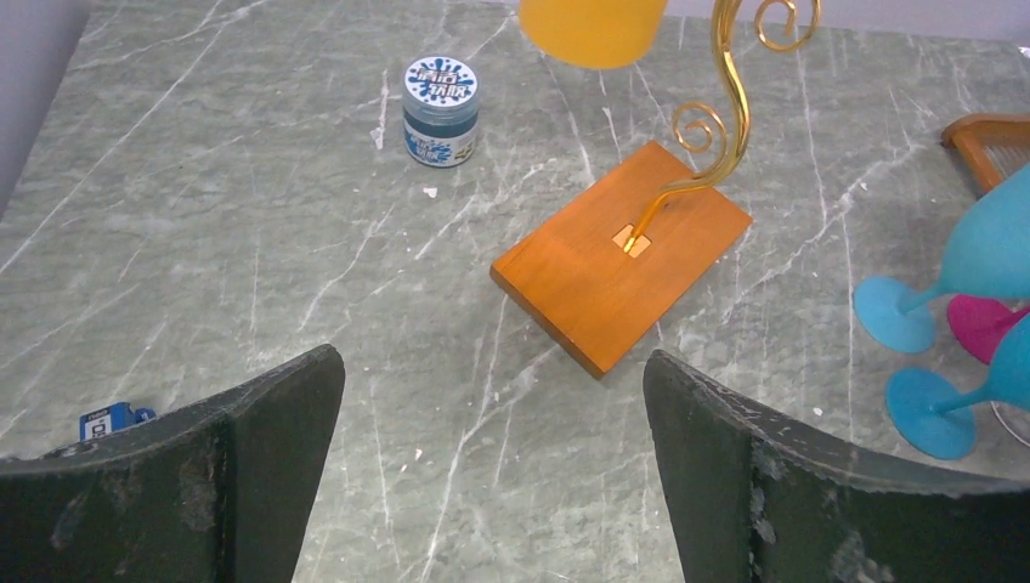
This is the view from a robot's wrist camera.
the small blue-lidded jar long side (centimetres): 8.9
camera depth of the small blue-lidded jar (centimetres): 42.0
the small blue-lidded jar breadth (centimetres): 5.9
